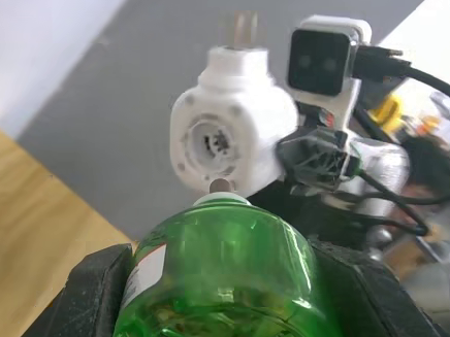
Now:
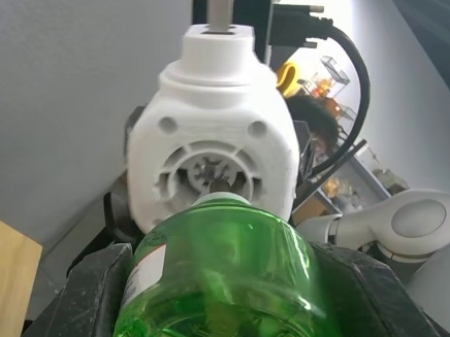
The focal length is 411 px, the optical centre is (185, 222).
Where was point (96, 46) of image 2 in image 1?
hidden
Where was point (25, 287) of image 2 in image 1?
hidden
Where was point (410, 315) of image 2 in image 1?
on the gripper
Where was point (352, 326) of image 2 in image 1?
on the gripper
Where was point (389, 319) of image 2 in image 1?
on the gripper
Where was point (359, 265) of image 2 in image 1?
on the gripper
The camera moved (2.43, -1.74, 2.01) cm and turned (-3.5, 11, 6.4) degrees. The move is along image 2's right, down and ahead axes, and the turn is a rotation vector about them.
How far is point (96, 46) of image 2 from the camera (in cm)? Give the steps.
Same point in image 1: hidden, so can't triangulate
Depth by eye ~ 71.8 cm
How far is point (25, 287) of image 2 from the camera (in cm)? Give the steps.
Same point in image 1: hidden, so can't triangulate
Depth by eye ~ 54.9 cm
